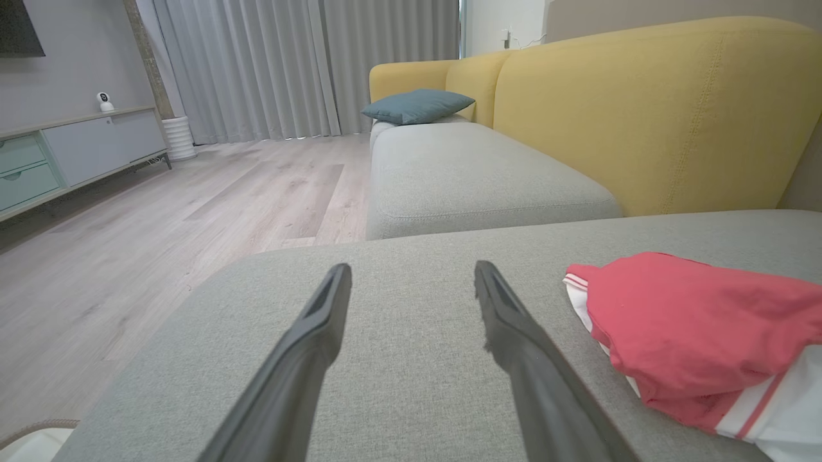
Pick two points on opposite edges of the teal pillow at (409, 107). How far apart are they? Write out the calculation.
Real size ≈ 65.7 cm
Endpoints: (361, 111), (475, 102)
Size in pixels = √((475 - 361)² + (111 - 102)²) = 114 px
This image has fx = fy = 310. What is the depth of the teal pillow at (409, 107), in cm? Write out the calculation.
Distance from the camera = focal length × real size / size in pixels = 310 × 65.7 / 114 = 178.7 cm
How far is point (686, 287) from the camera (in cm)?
22.3
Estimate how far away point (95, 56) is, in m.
2.20
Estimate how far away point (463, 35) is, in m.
3.03
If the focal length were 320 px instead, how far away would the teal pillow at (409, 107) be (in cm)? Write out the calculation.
Distance from the camera = focal length × real size / size in pixels = 320 × 65.7 / 114 = 184.4 cm
